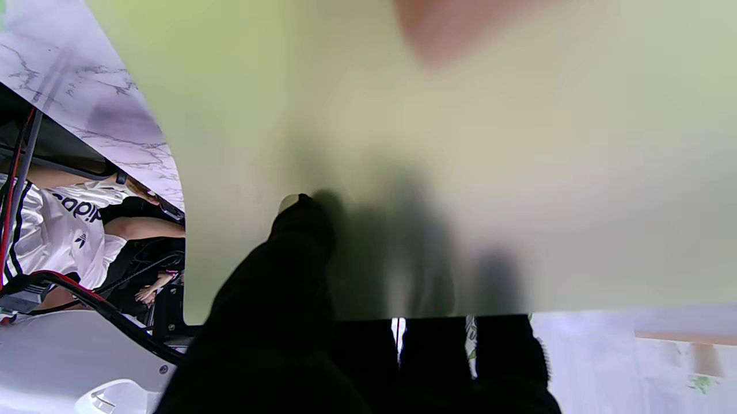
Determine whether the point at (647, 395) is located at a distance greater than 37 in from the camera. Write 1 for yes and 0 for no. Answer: 0
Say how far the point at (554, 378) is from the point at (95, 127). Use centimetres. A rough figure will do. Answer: Around 76 cm.
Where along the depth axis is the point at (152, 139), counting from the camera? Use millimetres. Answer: 368 mm or so.
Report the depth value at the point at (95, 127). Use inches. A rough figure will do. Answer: Depth: 14 in.
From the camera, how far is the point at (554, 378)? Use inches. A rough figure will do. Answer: The depth is 21 in.
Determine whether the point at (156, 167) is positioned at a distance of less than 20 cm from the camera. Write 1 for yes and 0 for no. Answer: 0
